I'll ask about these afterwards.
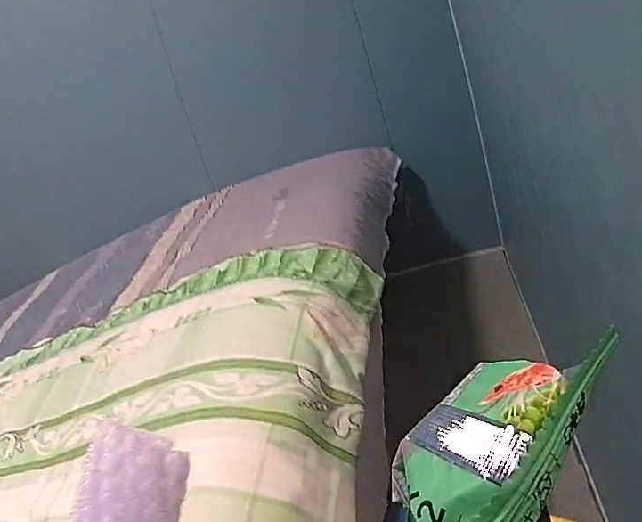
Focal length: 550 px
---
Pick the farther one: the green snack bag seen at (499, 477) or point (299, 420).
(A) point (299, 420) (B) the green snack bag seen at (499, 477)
(A)
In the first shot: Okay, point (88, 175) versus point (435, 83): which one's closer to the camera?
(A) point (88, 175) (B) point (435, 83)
(B)
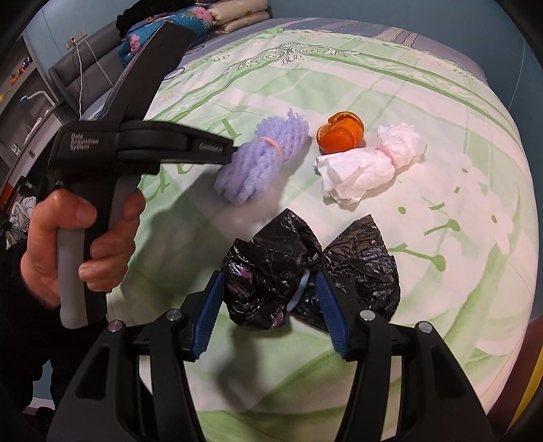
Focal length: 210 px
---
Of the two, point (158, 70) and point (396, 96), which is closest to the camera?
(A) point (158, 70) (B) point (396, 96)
(A)
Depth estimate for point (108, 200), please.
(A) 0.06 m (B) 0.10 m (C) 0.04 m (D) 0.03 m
(B)
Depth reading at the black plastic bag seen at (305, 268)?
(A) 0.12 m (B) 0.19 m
(A)
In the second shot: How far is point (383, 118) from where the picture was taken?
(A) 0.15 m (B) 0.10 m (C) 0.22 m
(C)
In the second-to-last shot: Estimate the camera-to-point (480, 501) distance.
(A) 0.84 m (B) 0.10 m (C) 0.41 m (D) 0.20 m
(B)
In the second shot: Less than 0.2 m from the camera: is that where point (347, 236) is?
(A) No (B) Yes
(B)
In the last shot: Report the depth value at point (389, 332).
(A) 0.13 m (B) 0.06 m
(B)
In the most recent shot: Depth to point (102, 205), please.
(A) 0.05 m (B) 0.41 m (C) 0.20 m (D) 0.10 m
(D)
